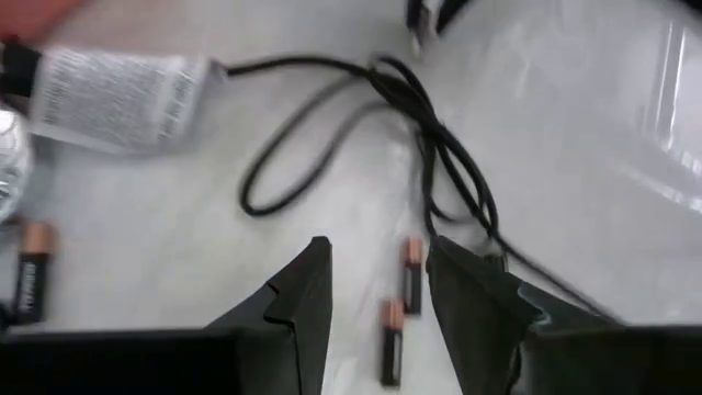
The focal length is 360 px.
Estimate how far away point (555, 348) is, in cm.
5.2
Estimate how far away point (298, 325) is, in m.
0.061
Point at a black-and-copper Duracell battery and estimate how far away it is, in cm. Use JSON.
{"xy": [37, 232], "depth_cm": 15.9}
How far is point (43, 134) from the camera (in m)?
0.157
